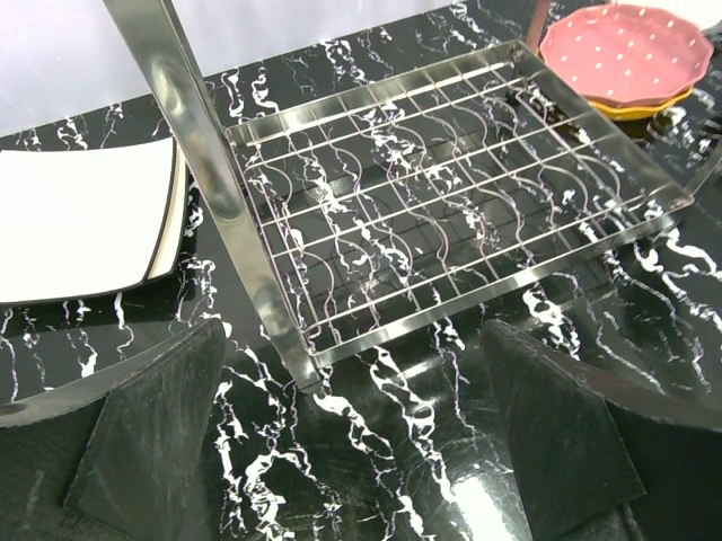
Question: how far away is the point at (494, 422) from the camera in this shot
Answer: Close to 37.2 cm.

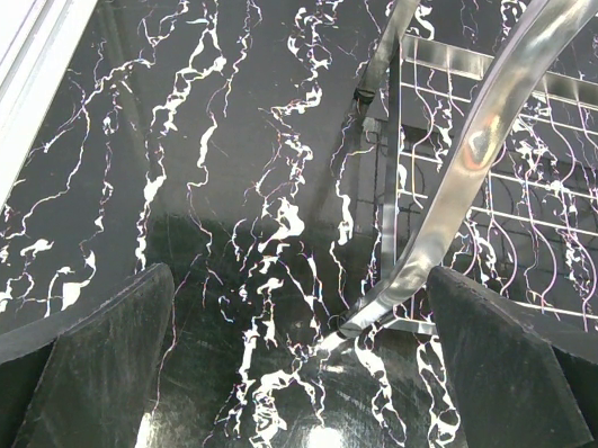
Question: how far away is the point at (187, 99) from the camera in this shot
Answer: Close to 44.1 cm.

